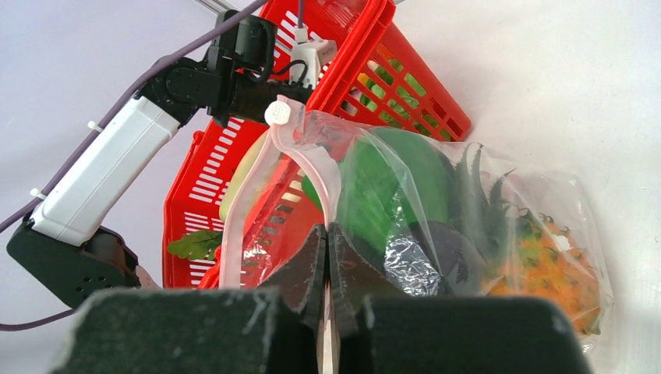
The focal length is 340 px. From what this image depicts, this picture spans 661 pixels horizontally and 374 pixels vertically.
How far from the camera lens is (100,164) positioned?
349 millimetres

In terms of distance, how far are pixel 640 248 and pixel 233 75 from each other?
17.15 inches

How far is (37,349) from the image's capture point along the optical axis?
681 millimetres

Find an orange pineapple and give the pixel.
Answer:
[546,265]

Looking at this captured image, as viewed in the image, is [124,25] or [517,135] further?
[124,25]

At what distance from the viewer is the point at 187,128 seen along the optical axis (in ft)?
2.70

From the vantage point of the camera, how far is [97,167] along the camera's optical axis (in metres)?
0.35

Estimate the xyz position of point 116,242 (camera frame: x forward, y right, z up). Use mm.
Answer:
(418, -267, -66)

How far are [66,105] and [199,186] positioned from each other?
356mm

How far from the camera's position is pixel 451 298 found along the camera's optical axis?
3.3cm

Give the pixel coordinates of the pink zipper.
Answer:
(312, 156)

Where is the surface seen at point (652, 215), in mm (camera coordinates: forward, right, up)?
(286, 277, -22)

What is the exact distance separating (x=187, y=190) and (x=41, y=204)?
25.7cm

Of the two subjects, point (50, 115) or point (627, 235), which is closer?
point (627, 235)

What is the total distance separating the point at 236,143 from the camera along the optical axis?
602 millimetres

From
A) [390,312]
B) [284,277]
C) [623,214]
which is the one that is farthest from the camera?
[623,214]

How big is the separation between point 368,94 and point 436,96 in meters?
0.10

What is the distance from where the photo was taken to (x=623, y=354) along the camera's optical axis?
0.891 feet

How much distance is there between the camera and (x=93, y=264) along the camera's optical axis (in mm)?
366
